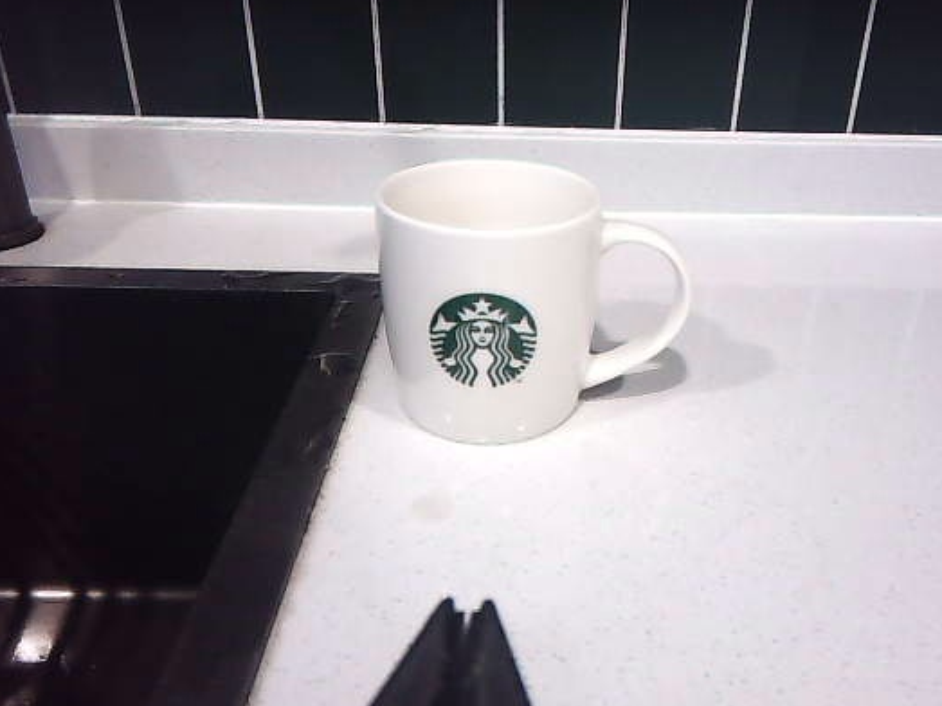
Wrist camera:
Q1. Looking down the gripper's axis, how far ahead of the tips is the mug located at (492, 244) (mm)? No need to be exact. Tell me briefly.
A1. That'd be 185 millimeters.

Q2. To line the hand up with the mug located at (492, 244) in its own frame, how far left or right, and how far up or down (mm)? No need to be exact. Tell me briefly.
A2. Move 15 millimeters to the left and 42 millimeters down.

